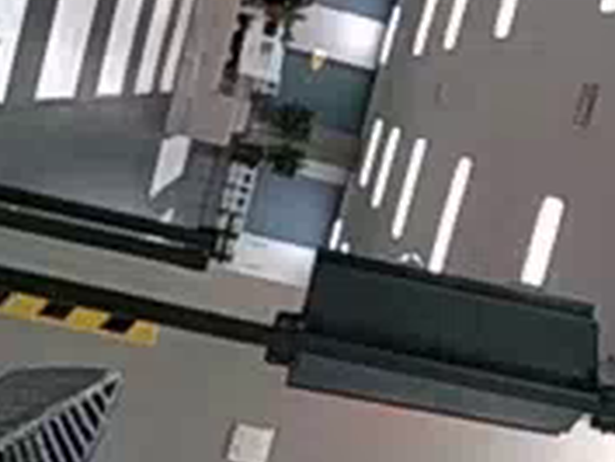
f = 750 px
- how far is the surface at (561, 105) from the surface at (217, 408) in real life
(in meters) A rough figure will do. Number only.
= 3.0
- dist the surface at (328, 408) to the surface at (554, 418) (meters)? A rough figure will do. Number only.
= 0.8
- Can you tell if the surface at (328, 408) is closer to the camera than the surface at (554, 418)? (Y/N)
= N.
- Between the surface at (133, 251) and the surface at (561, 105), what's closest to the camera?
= surface at (133, 251)
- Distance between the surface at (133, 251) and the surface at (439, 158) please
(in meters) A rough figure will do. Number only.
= 5.0
